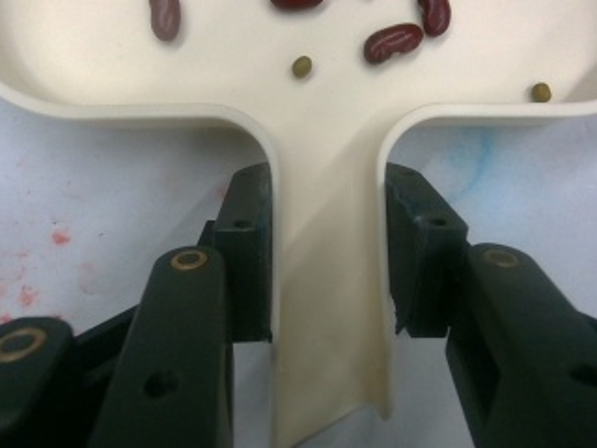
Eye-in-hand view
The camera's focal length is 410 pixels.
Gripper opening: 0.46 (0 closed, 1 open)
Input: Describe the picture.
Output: A dark two-fingered gripper holds the narrow neck of a cream tray or scoop with a few dark red beans and small green ones in it, above a pale surface with red and blue marks.
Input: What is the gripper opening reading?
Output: It reads 0.46.
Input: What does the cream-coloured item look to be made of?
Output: It looks like smooth plastic.
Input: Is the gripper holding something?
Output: Yes, it's gripping the narrow neck of a cream-coloured tray or scoop.
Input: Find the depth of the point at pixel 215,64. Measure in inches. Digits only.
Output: 4.0
